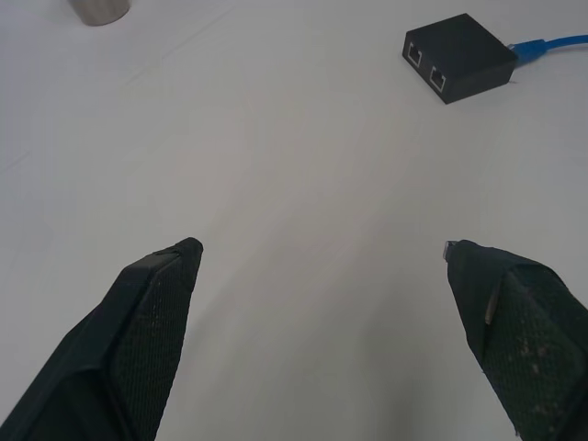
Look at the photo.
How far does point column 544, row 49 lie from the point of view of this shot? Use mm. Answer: 233
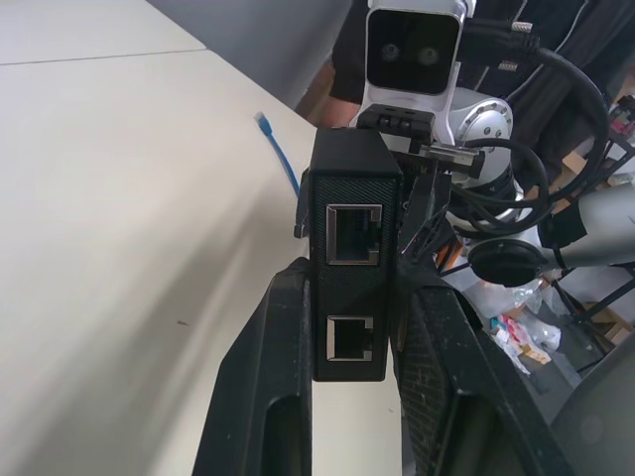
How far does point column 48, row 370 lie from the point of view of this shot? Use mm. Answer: 167
